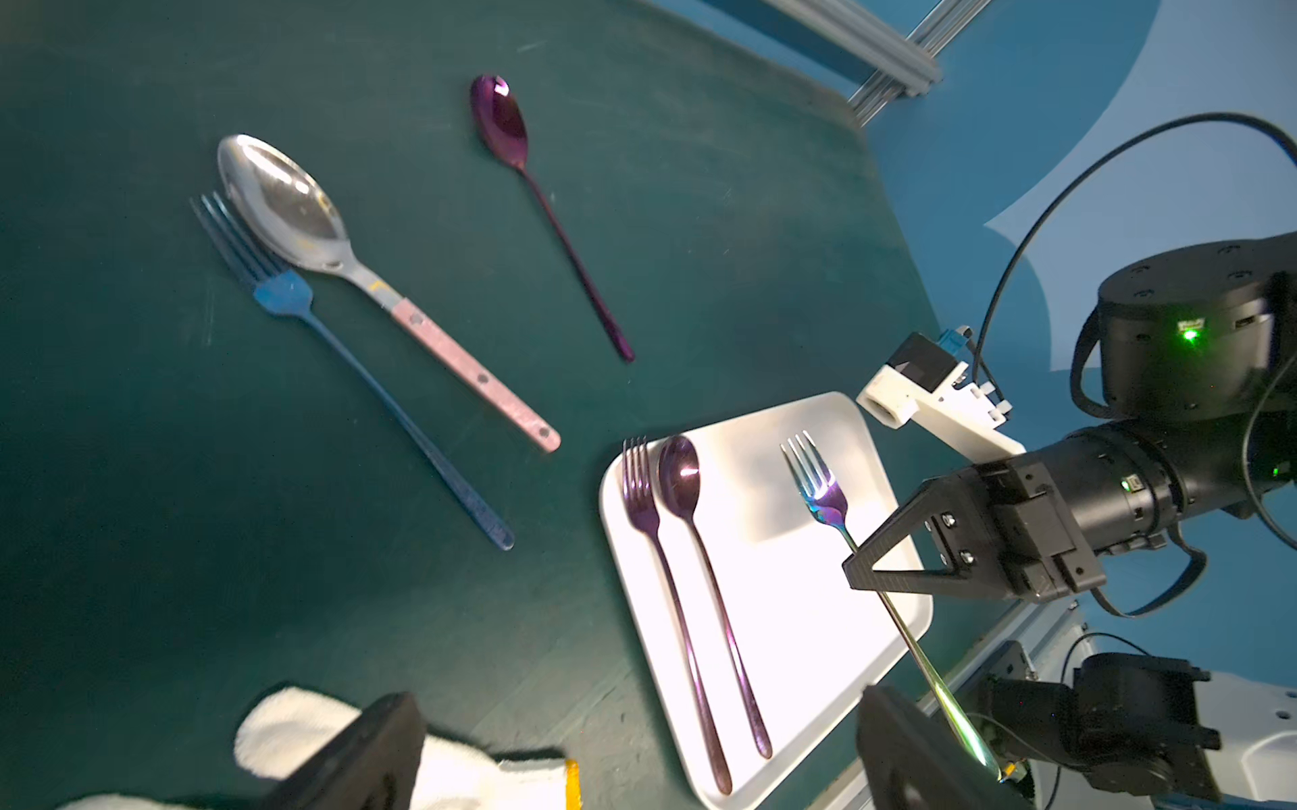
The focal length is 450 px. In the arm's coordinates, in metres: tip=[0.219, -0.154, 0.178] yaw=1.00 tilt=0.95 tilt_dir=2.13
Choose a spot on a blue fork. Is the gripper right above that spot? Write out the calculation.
Blue fork: pixel (281, 291)
Going straight down, the gripper lands at: (469, 645)
Error right in the picture ~ -0.113 m
Error up in the picture ~ 0.156 m
Picture right, in the arm's axes = (cos(yaw), sin(yaw)) = (cos(1.00), sin(1.00)) = (0.540, 0.841)
Picture up, in the arm's axes = (-sin(yaw), cos(yaw)) = (-0.841, 0.540)
Move = error right * picture right + error up * picture up = -0.113 * (0.540, 0.841) + 0.156 * (-0.841, 0.540) = (-0.192, -0.011) m
Goal = tip + move = (0.219, -0.154) + (-0.192, -0.011) = (0.027, -0.165) m
Length of the move = sqrt((-0.192)**2 + (-0.011)**2) = 0.192 m
Lined up (within 0.02 m)? 0.192 >= 0.02, so no
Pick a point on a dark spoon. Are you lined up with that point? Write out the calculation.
Dark spoon: pixel (497, 113)
Going straight down, the gripper lands at: (469, 645)
Error right in the picture ~ -0.028 m, ignoring height (the point only appears right of the landing spot because of the viewpoint)
Error up in the picture ~ 0.319 m
Picture right, in the arm's axes = (cos(yaw), sin(yaw)) = (cos(1.00), sin(1.00)) = (0.540, 0.841)
Picture up, in the arm's axes = (-sin(yaw), cos(yaw)) = (-0.841, 0.540)
Move = error right * picture right + error up * picture up = -0.028 * (0.540, 0.841) + 0.319 * (-0.841, 0.540) = (-0.283, 0.149) m
Goal = tip + move = (0.219, -0.154) + (-0.283, 0.149) = (-0.064, -0.005) m
Length of the move = sqrt((-0.283)**2 + 0.149**2) = 0.320 m
Lined up (within 0.02 m)? 0.320 >= 0.02, so no
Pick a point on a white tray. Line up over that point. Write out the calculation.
White tray: pixel (817, 636)
Going straight down, the gripper lands at: (469, 645)
Error right in the picture ~ 0.260 m
Error up in the picture ~ -0.002 m
Picture right, in the arm's axes = (cos(yaw), sin(yaw)) = (cos(1.00), sin(1.00)) = (0.540, 0.841)
Picture up, in the arm's axes = (-sin(yaw), cos(yaw)) = (-0.841, 0.540)
Move = error right * picture right + error up * picture up = 0.260 * (0.540, 0.841) + (-0.002) * (-0.841, 0.540) = (0.142, 0.218) m
Goal = tip + move = (0.219, -0.154) + (0.142, 0.218) = (0.361, 0.064) m
Length of the move = sqrt(0.142**2 + 0.218**2) = 0.260 m
Lined up to begin with (within 0.02 m)? 0.260 >= 0.02, so no
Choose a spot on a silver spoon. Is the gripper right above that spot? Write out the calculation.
Silver spoon: pixel (290, 214)
Going straight down, the gripper lands at: (469, 645)
Error right in the picture ~ -0.115 m
Error up in the picture ~ 0.188 m
Picture right, in the arm's axes = (cos(yaw), sin(yaw)) = (cos(1.00), sin(1.00)) = (0.540, 0.841)
Picture up, in the arm's axes = (-sin(yaw), cos(yaw)) = (-0.841, 0.540)
Move = error right * picture right + error up * picture up = -0.115 * (0.540, 0.841) + 0.188 * (-0.841, 0.540) = (-0.220, 0.005) m
Goal = tip + move = (0.219, -0.154) + (-0.220, 0.005) = (-0.001, -0.149) m
Length of the move = sqrt((-0.220)**2 + 0.005**2) = 0.220 m
Lined up (within 0.02 m)? 0.220 >= 0.02, so no
